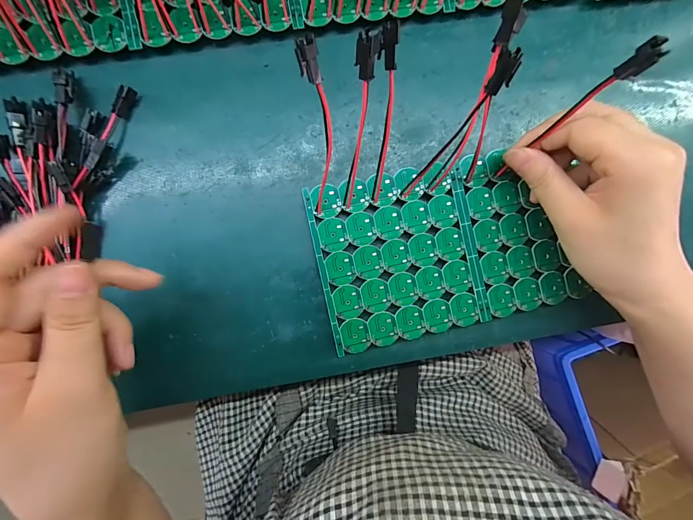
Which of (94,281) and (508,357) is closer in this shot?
(94,281)

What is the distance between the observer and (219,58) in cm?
22.6

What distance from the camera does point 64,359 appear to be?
14.3 centimetres

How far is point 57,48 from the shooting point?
0.681 feet

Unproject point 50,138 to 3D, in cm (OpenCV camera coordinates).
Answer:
(-17.2, -7.1, 20.3)

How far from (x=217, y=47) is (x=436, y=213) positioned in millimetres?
179

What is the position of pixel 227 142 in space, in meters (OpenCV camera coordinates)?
(-0.077, -0.076, 0.226)

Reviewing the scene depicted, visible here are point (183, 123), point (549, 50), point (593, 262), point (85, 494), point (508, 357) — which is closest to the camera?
point (85, 494)

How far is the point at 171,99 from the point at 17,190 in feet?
0.34

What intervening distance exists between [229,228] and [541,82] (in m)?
0.24

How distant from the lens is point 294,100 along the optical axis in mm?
230

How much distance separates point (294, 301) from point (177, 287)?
2.93 inches

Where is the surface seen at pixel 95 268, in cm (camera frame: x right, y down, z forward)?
(-11.0, 0.4, 15.3)

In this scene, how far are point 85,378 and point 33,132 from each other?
15.2 cm

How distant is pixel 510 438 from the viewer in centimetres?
31.2

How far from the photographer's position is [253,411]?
33.6 cm

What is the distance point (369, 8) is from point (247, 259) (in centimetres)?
18.0

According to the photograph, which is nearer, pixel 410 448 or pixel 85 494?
pixel 85 494

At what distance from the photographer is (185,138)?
224 mm

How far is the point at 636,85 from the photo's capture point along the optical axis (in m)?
0.25

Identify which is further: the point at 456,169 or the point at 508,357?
the point at 508,357

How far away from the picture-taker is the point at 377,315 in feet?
0.74

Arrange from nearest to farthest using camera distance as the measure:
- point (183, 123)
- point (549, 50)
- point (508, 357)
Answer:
point (183, 123)
point (549, 50)
point (508, 357)
